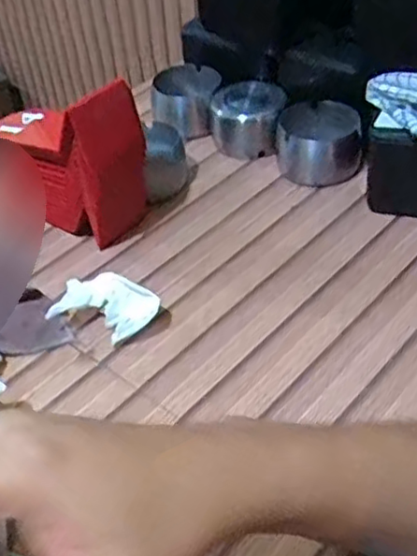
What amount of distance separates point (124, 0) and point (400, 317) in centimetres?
96.5

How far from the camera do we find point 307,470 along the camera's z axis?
0.27 meters

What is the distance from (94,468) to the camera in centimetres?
22.6

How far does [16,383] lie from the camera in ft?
1.64

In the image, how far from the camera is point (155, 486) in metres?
0.23

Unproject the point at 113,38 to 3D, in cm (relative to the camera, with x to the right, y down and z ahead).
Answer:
(-19.2, -48.2, 134.4)

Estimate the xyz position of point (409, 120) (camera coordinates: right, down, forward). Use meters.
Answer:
(0.165, -0.129, 0.551)

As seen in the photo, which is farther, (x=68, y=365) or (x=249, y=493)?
(x=68, y=365)

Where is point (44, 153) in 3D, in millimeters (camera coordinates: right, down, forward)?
(-141, -107, 568)

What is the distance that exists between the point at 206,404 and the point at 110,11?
3.439 ft

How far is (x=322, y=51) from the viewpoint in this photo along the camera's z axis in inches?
26.38

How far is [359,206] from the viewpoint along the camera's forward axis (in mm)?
623

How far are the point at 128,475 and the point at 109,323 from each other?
0.31 metres

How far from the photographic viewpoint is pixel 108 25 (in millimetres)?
1327

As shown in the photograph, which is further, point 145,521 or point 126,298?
point 126,298

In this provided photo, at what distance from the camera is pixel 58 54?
1507 mm

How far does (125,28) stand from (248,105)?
0.71m

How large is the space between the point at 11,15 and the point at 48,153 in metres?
1.14

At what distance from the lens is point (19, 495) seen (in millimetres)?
212

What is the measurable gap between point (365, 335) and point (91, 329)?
21.5cm

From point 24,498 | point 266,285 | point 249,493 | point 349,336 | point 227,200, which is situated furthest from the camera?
point 227,200

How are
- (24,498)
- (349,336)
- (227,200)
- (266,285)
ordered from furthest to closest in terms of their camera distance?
(227,200)
(266,285)
(349,336)
(24,498)
